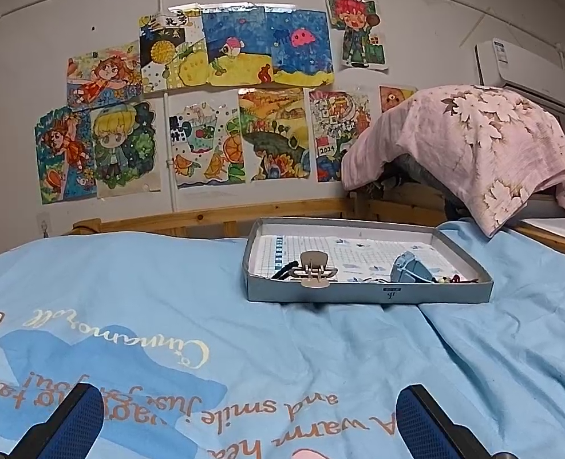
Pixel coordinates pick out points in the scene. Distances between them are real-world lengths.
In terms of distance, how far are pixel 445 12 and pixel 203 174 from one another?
145.9cm

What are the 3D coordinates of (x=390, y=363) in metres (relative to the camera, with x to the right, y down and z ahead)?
(0.102, 0.119, 0.297)

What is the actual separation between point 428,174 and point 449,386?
67.0 cm

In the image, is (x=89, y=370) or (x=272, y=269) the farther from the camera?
(x=272, y=269)

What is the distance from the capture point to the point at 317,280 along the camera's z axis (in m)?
0.42

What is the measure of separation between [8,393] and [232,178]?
119.9 cm

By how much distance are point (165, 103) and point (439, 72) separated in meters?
1.23

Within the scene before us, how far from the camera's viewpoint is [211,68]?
124.8cm

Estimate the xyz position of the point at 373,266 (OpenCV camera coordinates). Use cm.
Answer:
(14.4, 5.5, 54.5)

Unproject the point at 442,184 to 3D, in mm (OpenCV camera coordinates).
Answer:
(382, -120, 783)

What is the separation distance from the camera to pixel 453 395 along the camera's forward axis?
23.8 centimetres

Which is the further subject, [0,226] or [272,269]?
[0,226]

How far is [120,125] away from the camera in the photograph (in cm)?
120.7

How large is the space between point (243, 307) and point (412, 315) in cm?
21.2

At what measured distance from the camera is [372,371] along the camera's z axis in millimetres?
296

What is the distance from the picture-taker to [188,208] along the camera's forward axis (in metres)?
1.31

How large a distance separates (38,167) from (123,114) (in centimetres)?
40.9

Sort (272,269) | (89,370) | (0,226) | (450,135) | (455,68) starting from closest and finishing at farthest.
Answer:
(89,370) < (272,269) < (450,135) < (0,226) < (455,68)

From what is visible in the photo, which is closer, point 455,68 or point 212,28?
point 212,28

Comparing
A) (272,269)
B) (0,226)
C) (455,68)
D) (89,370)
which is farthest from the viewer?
(455,68)

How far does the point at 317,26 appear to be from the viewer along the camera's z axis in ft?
4.29

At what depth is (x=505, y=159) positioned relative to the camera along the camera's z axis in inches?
24.93

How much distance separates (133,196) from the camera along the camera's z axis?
125.6 centimetres
